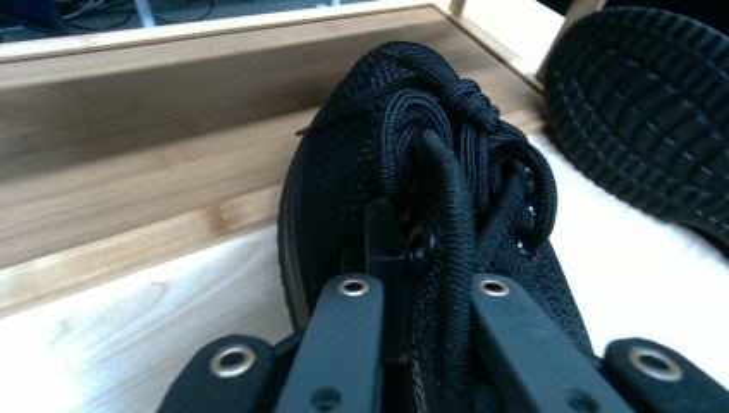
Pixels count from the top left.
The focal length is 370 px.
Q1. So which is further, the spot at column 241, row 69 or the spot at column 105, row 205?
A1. the spot at column 241, row 69

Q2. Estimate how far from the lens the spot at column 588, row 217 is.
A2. 0.258 meters

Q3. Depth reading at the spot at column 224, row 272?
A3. 0.201 meters

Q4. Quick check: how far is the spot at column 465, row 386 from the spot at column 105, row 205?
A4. 0.220 meters

